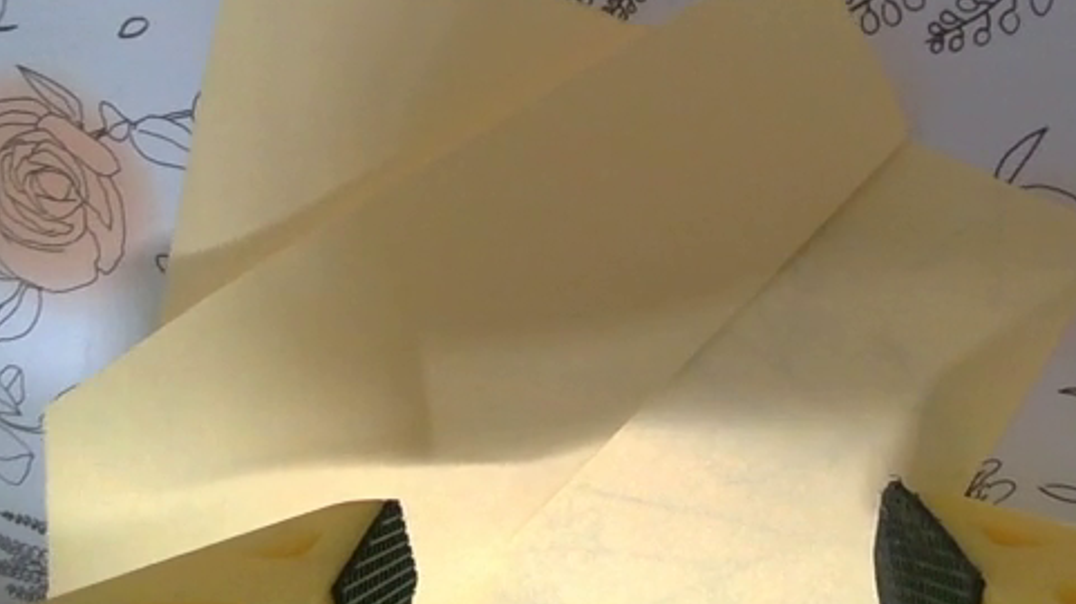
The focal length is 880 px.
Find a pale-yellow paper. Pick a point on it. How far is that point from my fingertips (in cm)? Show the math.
Where the fingertips would meet: pixel (648, 535), depth ~ 9.3 cm
Pale-yellow paper: pixel (623, 298), depth ~ 9.6 cm
Ahead = object depth - fingertip depth = 9.6 - 9.3 = 0.3 cm
Right of the fingertips ~ -0.3 cm
Down from the fingertips ~ -2.5 cm
Distance = sqrt(ahead**2 + right**2 + down**2) = sqrt(0.3**2 + (-0.3)**2 + (-2.5)**2) = 2.5 cm
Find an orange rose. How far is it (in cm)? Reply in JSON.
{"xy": [36, 204], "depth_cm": 11.2}
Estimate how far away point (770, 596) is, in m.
0.11
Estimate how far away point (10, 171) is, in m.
0.11
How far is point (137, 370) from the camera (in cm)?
10.8
